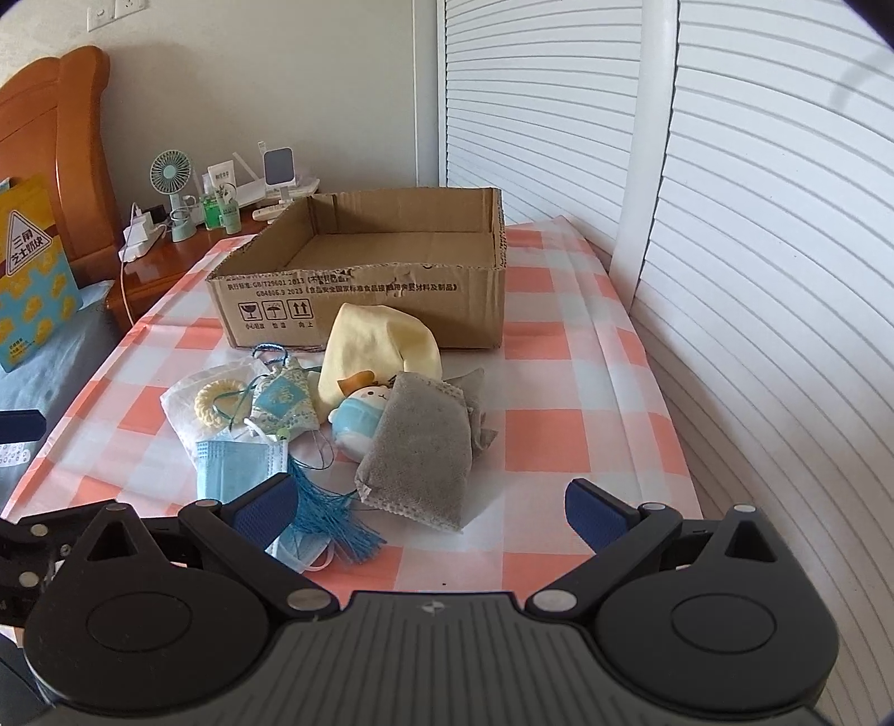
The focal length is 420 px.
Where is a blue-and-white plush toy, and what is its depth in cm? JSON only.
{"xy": [358, 419], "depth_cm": 24.3}
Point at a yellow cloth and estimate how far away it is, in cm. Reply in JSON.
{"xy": [375, 341], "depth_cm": 28.3}
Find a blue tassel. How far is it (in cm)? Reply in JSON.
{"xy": [330, 514], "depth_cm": 22.6}
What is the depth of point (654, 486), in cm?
23.8
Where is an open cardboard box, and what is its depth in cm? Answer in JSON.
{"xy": [364, 280], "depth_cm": 30.5}
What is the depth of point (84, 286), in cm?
70.5
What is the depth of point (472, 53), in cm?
68.3
